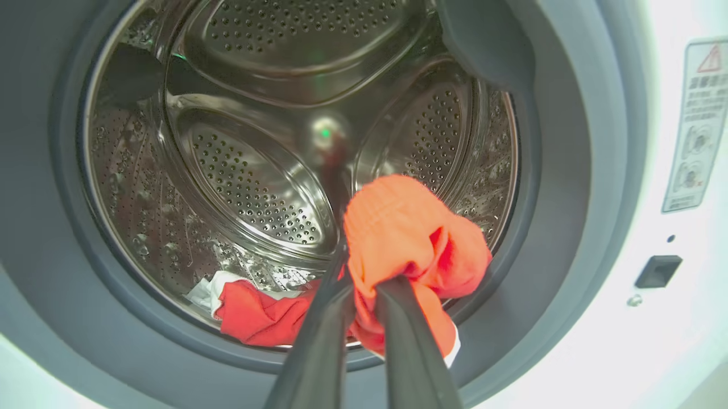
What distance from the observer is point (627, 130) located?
0.323 feet

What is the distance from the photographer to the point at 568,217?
13.2 centimetres

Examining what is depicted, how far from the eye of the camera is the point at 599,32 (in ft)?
0.266

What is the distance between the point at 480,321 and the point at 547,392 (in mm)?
57

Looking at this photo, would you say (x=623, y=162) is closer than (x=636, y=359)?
Yes

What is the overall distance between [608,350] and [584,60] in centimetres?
17.2

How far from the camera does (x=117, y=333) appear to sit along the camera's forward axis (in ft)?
0.569

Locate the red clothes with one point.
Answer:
[409,227]

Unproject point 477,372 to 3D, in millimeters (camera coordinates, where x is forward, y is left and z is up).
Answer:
(185, -77, -118)

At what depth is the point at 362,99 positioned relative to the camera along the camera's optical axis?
37.7 centimetres

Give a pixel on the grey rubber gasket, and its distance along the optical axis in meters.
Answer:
(569, 171), 0.123 meters

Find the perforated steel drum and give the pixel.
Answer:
[250,182]

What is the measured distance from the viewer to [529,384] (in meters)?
0.171

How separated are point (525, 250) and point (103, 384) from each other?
26.6 centimetres

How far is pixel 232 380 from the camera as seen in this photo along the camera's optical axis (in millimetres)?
214

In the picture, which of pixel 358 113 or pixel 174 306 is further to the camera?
pixel 358 113

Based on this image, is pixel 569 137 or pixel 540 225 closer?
pixel 569 137

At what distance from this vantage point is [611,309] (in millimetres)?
145

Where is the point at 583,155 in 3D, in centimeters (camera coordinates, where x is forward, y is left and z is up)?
(11.0, -8.9, 1.8)
